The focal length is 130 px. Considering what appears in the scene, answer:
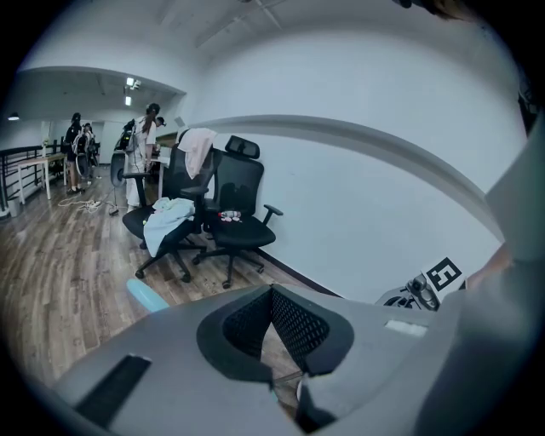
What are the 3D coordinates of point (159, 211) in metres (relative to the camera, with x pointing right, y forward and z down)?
(-0.804, 0.761, -0.056)

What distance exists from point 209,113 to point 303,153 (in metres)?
1.65

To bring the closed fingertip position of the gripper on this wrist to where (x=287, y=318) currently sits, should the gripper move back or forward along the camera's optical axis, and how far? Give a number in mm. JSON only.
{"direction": "back", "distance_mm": 33}

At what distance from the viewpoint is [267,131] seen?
1244 mm

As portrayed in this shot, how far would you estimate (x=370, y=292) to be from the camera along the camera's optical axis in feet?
3.03

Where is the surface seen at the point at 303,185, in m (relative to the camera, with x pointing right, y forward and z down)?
(0.297, 1.141, -0.313)

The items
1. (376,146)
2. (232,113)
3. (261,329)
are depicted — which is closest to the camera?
(261,329)

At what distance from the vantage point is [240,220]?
1175mm

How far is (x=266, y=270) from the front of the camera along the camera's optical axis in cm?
131.3

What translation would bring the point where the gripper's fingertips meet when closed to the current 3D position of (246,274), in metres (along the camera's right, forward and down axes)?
(-0.243, 1.058, 0.477)

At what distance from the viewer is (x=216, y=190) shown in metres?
1.08

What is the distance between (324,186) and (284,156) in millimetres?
486

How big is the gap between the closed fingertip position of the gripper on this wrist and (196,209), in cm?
85.0

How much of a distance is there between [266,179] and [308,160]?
0.48 metres

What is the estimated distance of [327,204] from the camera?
3.466 ft

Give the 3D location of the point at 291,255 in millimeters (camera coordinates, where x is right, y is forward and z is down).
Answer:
(213, 1307, 382)

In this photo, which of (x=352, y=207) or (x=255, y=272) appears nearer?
(x=352, y=207)

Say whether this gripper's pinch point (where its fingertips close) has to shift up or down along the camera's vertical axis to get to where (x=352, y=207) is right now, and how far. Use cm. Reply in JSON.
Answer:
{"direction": "up", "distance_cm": 15.1}

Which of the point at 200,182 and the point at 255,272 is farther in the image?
the point at 255,272

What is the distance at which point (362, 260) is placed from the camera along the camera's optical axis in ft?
3.11

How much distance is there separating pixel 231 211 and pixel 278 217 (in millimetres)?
474

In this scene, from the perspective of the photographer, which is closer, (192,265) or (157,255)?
(157,255)

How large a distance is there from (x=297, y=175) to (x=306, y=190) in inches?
6.31

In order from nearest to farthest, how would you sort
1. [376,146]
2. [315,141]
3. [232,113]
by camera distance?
[376,146]
[315,141]
[232,113]

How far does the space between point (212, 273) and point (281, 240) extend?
0.75 metres

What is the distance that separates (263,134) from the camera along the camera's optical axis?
4.187 feet

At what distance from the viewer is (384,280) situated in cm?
84.9
